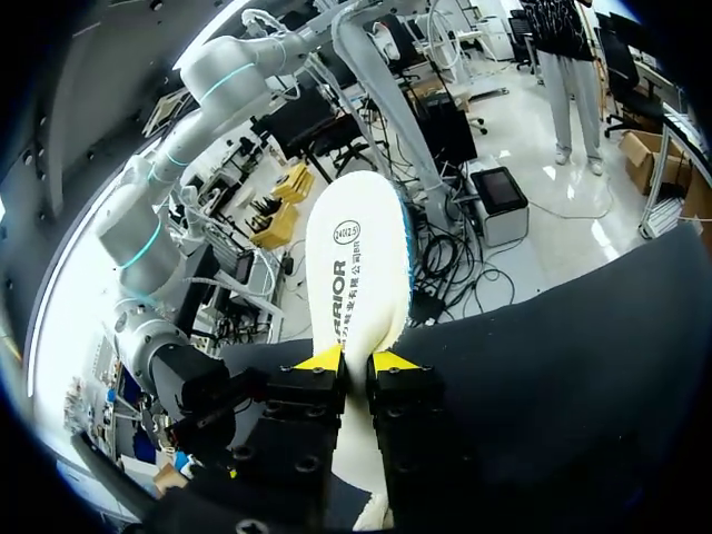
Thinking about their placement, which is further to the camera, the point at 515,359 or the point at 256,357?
the point at 256,357

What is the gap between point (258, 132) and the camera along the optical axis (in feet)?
15.63

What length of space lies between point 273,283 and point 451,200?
1.41 metres

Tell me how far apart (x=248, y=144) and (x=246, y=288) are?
16.478 ft

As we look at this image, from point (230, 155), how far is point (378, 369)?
5984 millimetres

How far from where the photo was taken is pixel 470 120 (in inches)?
71.76

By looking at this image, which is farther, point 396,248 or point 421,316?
point 421,316

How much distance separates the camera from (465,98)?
4.882 ft

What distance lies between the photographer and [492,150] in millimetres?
1485

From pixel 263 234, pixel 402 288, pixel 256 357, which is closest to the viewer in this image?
pixel 402 288

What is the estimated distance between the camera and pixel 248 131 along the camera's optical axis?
4859mm

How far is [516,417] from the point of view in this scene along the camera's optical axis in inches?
6.92

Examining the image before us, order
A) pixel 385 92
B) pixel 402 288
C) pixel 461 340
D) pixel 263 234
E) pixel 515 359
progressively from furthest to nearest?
pixel 263 234
pixel 385 92
pixel 461 340
pixel 515 359
pixel 402 288

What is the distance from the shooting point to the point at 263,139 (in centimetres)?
482.2

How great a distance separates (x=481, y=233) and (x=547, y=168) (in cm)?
87.9

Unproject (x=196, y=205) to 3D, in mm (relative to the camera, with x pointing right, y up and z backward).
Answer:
(-1134, 394, -1333)

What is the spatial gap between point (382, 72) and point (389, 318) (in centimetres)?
81.7

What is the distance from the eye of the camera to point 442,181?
965mm

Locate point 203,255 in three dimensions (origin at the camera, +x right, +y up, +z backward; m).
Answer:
(-0.858, 0.034, -1.098)

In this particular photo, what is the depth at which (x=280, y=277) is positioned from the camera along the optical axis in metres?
1.87

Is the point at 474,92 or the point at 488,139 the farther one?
the point at 474,92

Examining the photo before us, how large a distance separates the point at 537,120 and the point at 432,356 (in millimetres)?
2377

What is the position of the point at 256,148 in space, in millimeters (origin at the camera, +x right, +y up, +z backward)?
(-2517, 2792, -4954)
